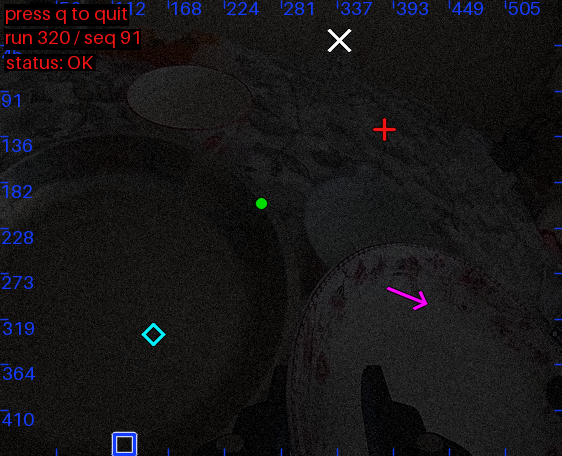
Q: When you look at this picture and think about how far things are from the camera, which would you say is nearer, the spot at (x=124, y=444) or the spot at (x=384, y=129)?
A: the spot at (x=124, y=444)
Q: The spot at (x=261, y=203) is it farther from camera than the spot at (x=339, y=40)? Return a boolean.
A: false
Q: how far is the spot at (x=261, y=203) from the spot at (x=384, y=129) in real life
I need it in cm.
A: 31 cm
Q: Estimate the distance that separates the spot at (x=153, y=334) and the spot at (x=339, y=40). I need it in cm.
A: 39 cm
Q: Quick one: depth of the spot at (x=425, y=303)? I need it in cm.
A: 17 cm
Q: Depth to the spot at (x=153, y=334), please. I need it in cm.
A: 19 cm
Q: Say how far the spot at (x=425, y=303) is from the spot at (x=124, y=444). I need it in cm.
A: 18 cm
